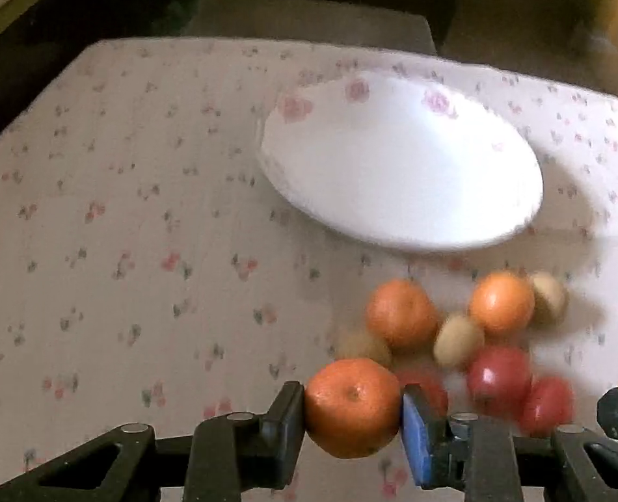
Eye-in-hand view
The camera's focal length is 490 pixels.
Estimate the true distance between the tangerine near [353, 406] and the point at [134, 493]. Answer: 0.075m
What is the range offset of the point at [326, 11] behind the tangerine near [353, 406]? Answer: 0.405m
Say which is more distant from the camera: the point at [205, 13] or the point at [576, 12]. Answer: the point at [576, 12]
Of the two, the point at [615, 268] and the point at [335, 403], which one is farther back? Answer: the point at [615, 268]
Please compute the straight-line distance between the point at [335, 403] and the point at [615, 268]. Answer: 0.254m
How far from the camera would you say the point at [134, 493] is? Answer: 0.075m
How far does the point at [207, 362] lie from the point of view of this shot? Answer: 0.223m
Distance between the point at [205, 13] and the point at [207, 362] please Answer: 0.452m
